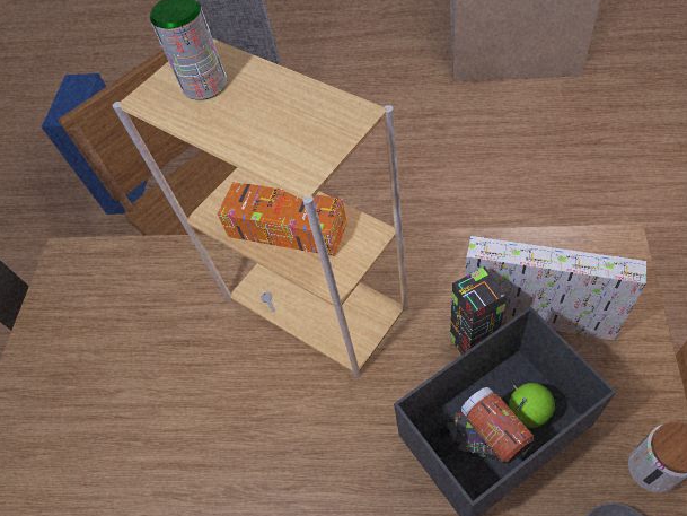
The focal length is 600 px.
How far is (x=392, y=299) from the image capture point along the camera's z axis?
126.7 centimetres

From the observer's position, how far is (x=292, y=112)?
829 mm

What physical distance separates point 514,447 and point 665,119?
6.985 ft

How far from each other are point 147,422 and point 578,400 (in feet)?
2.726

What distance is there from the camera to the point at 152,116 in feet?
2.821

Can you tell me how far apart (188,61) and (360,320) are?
0.634m

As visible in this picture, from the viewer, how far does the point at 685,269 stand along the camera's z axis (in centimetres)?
210.5

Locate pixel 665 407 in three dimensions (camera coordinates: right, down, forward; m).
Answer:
(0.599, 0.277, 1.069)

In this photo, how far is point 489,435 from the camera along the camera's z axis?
3.167ft

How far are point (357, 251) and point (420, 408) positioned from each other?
0.998 ft

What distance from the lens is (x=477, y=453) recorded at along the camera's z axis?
104.3 cm

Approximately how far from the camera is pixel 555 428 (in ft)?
3.516

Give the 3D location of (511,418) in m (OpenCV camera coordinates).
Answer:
(0.280, 0.267, 0.967)

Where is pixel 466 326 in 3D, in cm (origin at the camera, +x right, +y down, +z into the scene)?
(22.4, 12.5, 106.9)

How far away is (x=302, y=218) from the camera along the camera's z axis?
38.82 inches

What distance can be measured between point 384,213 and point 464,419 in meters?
1.430

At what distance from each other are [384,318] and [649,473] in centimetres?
56.3

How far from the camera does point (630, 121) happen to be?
8.318ft
